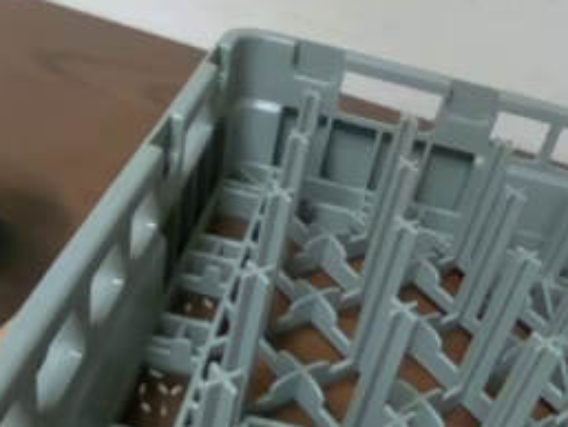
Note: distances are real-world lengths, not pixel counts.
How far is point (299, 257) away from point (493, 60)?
Approx. 0.288 m
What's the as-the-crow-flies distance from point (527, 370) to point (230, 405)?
Approx. 0.109 m
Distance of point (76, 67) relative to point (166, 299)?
Approx. 0.293 m
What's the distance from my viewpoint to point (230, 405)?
Approx. 0.210 m
